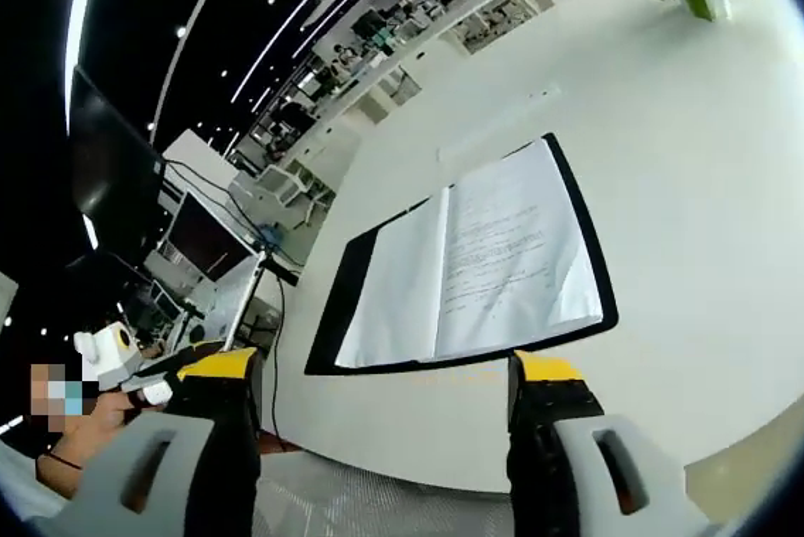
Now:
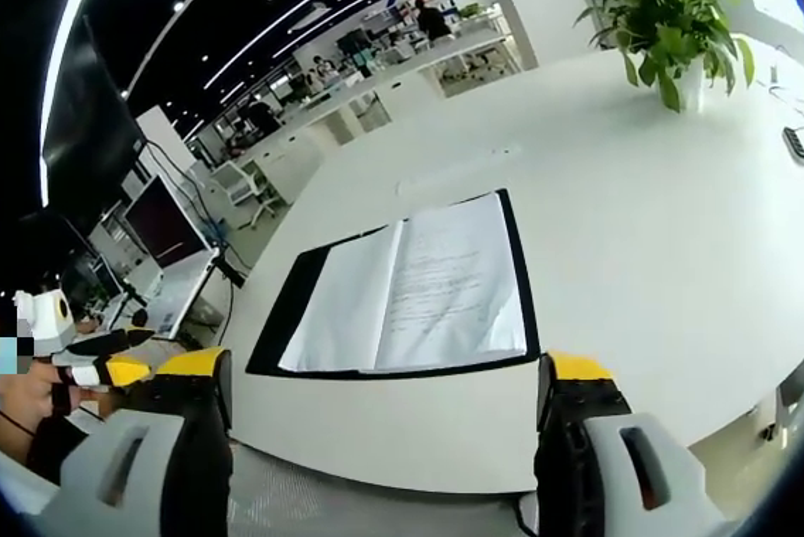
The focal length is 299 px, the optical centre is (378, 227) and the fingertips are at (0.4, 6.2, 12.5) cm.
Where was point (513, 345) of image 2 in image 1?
[587, 311]
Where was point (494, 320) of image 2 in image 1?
[563, 285]
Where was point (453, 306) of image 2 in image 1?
[515, 274]
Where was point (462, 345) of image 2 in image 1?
[529, 318]
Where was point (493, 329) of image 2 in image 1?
[563, 295]
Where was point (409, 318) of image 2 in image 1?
[468, 293]
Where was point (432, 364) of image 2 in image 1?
[498, 345]
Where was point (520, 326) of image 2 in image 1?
[592, 288]
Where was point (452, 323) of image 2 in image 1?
[515, 294]
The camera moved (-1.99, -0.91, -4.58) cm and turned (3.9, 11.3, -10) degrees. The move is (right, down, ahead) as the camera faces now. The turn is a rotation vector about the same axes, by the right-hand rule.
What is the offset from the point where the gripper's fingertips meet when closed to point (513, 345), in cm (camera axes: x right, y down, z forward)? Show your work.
In image 1: (587, 311)
Lens distortion: too large to triangulate
Estimated depth ≈ 27.5 cm
Right of the camera ≈ 14.1 cm
Down from the camera ≈ 12.4 cm
Offset = (right, down, depth) - fingertips = (14.1, 12.4, 27.5) - (0.4, 6.2, 12.5) = (13.7, 6.2, 15.0) cm
Between the fingers? no
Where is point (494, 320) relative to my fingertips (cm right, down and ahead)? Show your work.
In image 1: (563, 285)
Lens distortion: too large to triangulate
Estimated depth ≈ 30.6 cm
Right of the camera ≈ 13.0 cm
Down from the camera ≈ 10.5 cm
Offset = (right, down, depth) - fingertips = (13.0, 10.5, 30.6) - (0.4, 6.2, 12.5) = (12.6, 4.3, 18.1) cm
Between the fingers? no
